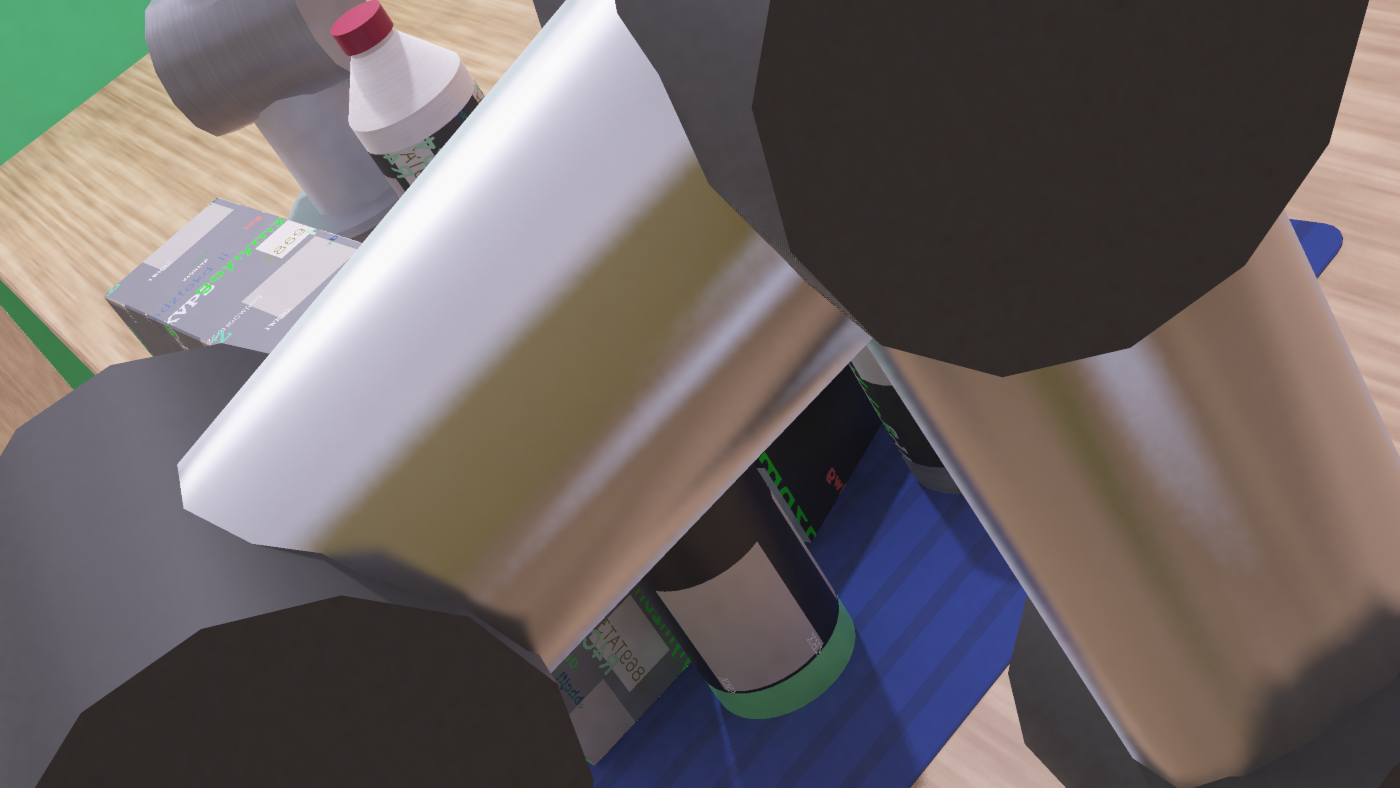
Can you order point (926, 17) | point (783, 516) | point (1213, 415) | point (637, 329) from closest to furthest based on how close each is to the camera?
point (926, 17), point (637, 329), point (1213, 415), point (783, 516)

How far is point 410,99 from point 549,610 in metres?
0.73

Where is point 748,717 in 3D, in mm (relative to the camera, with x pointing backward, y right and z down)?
(-768, 18, 121)

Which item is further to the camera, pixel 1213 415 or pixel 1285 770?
pixel 1285 770

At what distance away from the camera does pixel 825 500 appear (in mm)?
833

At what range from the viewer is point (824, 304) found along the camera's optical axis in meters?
0.34

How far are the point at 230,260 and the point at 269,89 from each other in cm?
38.1

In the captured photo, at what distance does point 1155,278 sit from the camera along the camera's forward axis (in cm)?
32.3

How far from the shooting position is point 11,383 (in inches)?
132.84

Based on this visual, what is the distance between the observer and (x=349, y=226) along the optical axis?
117.9cm

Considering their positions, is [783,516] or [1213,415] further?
[783,516]

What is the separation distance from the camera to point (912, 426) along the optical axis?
0.79 metres

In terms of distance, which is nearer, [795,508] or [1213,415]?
[1213,415]

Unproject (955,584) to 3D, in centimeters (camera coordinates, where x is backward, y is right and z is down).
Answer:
(-76.9, 9.5, 7.1)

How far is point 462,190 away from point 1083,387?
111mm

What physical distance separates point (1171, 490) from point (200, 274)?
501 mm

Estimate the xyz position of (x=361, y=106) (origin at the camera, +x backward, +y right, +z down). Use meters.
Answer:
(-1.071, -0.176, -0.149)

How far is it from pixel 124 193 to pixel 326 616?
1.22 m

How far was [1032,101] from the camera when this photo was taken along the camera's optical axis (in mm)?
302

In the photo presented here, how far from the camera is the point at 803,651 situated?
2.455ft

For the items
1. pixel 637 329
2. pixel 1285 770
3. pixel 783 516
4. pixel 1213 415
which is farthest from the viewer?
pixel 783 516

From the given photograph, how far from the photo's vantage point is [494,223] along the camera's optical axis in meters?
0.34

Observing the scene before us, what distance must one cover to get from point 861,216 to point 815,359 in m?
0.05
